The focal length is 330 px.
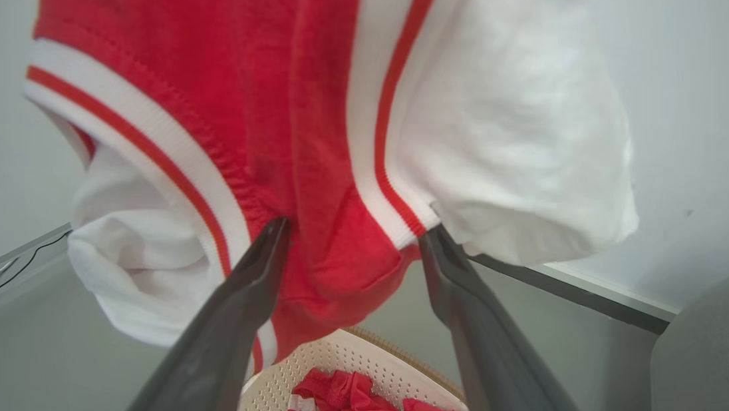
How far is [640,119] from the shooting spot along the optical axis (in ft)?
1.355

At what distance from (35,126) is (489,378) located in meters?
0.878

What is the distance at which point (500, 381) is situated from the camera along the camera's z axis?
0.060 m

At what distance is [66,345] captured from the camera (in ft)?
1.768

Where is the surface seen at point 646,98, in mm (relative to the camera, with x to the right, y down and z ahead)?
(361, -137, 400)

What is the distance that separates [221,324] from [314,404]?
47.2cm

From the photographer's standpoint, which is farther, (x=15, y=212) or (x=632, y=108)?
(x=15, y=212)

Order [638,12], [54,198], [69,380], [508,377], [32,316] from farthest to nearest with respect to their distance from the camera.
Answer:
[54,198]
[32,316]
[69,380]
[638,12]
[508,377]

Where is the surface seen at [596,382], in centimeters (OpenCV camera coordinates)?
(36.9, 28.2, 48.3)

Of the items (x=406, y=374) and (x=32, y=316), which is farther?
(x=32, y=316)

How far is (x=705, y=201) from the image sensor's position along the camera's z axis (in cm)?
40.8

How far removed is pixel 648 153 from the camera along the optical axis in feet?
1.393

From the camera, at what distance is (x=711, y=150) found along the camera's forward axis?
382mm

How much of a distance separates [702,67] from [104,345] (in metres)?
0.967

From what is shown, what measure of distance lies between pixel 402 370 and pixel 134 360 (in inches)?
18.10

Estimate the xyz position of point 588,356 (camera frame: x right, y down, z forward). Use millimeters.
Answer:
(378, 254, 515)

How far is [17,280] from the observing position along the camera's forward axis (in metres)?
0.627

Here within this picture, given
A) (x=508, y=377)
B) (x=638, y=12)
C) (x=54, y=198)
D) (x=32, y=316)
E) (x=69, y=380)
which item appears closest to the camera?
(x=508, y=377)

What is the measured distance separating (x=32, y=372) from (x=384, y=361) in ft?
1.961

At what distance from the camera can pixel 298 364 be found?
441 millimetres

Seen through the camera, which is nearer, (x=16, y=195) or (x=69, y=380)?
(x=69, y=380)

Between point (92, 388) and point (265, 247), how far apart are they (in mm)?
628

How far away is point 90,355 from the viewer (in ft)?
1.727
